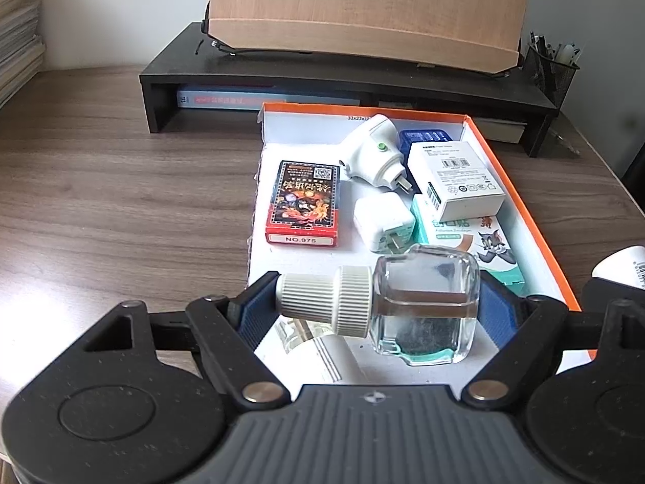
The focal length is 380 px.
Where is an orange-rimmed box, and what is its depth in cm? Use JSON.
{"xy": [528, 229], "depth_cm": 30.1}
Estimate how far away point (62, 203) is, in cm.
28.4
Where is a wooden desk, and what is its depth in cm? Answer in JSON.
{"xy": [97, 189], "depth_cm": 30.8}
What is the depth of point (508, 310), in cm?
10.6
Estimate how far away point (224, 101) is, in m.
0.436
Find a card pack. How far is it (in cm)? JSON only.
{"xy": [302, 204], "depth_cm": 31.2}
